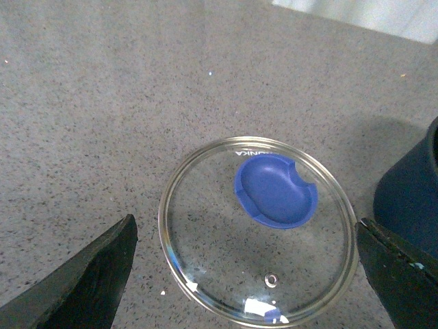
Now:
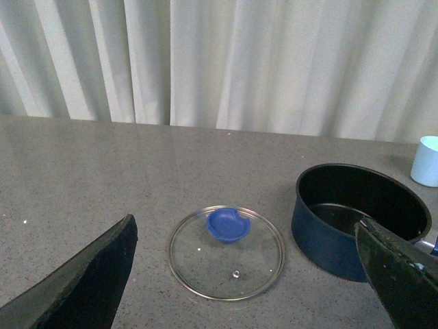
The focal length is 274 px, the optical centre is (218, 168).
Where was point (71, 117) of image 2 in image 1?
out of view
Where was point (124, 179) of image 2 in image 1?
[119, 63]
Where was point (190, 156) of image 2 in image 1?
[226, 42]
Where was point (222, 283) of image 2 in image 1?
[242, 282]
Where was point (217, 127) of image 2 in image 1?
[274, 2]
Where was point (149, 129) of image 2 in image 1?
out of view
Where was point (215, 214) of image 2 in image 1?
[255, 164]
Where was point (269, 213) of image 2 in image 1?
[337, 164]
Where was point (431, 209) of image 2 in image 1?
out of view
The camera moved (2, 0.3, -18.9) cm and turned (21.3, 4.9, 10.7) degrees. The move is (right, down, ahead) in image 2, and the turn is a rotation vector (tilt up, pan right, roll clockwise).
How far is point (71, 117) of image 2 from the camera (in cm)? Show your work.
In image 1: out of view, so can't triangulate
Depth ≈ 79.4 cm
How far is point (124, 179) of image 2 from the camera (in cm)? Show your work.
In image 1: (119, 63)
Lens distortion: small
Corrected for the turn = (119, 63) rotated by (-21.3, -4.9, -10.7) degrees = (90, 189)
Disparity in x = 90 - 124 = -34 px
Pixels from centre = 90 - 218 = -128 px
Depth = (focal length · move right - pixels from centre · move ahead) / disparity = (274 · 2 - (-128) · (-18.9)) / (-34) = (548 - 2419.2) / (-34) = -1871.2 / (-34) = 55.0 cm
